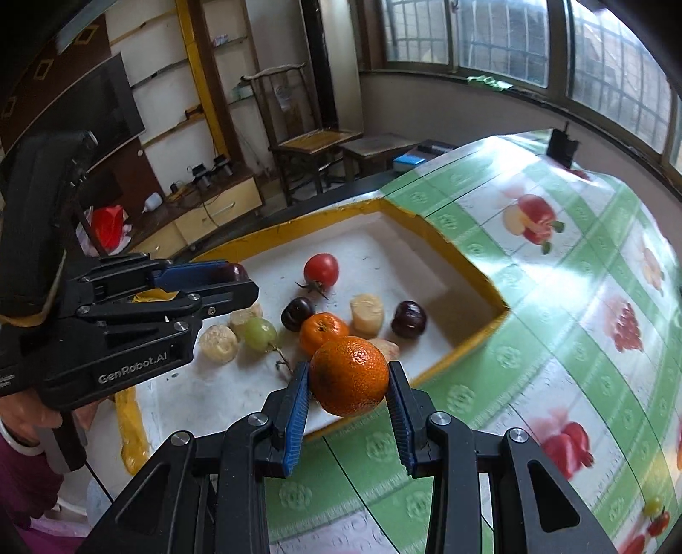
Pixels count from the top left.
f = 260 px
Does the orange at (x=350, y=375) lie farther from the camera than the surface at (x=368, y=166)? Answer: No.
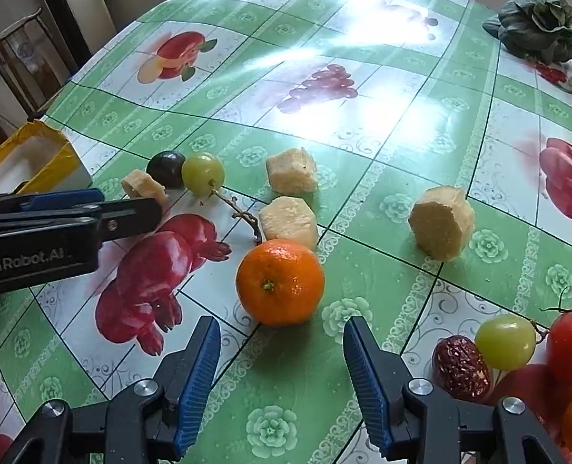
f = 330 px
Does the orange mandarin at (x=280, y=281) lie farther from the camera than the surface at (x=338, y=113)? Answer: No.
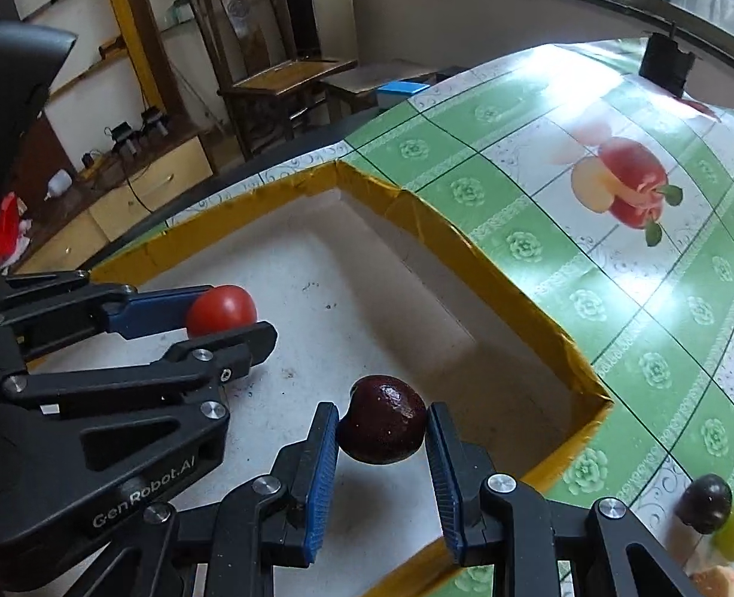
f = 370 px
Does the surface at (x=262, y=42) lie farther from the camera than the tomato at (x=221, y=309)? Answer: Yes.
